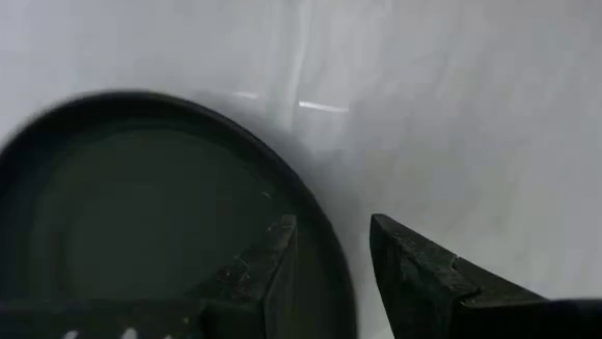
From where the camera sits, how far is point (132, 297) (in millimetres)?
188

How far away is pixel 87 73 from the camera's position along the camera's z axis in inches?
7.06

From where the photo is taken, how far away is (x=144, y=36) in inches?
6.74

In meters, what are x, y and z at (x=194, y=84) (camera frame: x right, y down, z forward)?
(-0.054, -0.043, 0.170)

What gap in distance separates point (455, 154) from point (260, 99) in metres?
0.097

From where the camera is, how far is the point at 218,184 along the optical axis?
0.564 ft

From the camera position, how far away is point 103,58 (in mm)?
177

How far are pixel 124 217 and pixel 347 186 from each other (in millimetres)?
123

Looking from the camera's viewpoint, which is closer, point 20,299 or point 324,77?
point 324,77

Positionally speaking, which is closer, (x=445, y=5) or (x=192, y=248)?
(x=445, y=5)

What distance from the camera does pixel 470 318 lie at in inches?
2.09

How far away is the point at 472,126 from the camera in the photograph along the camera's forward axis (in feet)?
0.504

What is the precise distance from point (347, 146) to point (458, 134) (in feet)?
0.168

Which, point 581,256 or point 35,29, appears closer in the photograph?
point 581,256

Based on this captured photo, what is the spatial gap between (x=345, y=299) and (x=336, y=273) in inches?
0.55

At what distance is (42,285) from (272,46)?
193 millimetres

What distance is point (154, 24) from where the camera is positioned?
0.170 metres

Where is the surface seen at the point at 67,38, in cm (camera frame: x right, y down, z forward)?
(-12.4, -7.0, 17.8)

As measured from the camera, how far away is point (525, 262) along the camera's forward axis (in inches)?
6.21

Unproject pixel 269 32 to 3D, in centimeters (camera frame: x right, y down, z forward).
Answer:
(-1.5, -6.6, 16.1)

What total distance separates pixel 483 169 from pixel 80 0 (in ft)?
0.718
